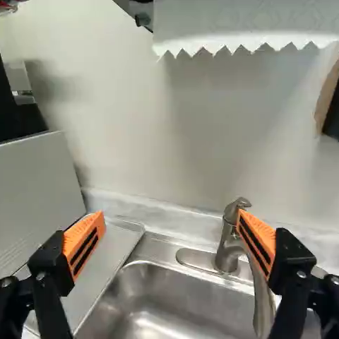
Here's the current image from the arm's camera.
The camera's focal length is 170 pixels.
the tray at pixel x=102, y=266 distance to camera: 438 millimeters.
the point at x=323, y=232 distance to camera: 415 millimeters.
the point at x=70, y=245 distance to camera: 124 millimeters.
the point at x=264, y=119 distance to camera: 370 millimeters.
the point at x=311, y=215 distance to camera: 416 millimeters.
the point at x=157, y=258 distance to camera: 462 millimeters.
